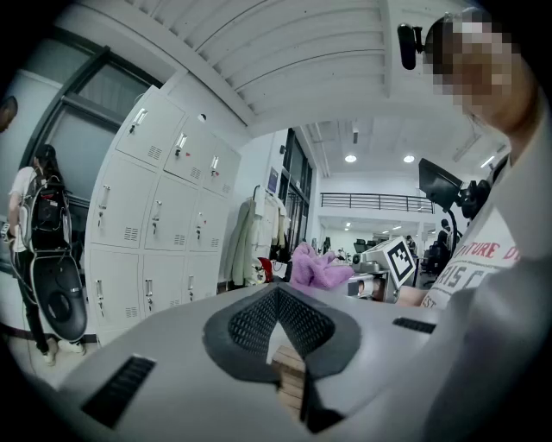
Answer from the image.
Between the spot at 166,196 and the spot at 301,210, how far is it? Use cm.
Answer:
About 482.8 centimeters, straight-line.
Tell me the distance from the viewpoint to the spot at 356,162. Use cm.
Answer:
The depth is 536.2 centimeters.
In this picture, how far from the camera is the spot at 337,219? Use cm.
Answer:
660.6 centimeters from the camera.
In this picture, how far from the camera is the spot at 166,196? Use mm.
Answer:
Approximately 631 millimeters.
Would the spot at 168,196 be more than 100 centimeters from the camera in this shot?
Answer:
no
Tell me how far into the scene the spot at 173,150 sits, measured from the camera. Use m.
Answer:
The depth is 0.623 meters.
